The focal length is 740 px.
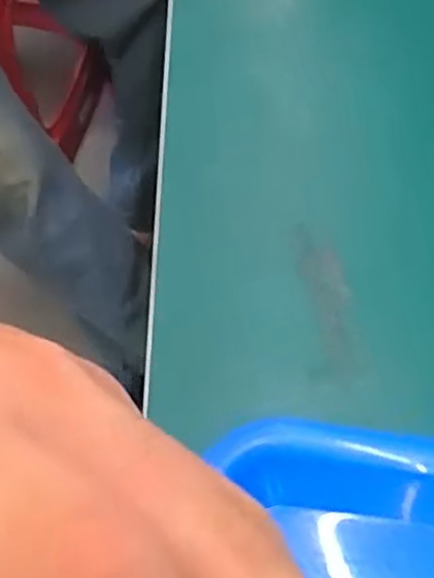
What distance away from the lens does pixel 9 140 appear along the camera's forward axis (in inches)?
31.87

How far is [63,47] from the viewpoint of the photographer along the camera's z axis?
130.3 centimetres

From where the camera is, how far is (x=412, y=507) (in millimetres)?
249

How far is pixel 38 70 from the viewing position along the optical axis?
1.354 m

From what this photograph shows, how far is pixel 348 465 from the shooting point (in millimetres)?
242
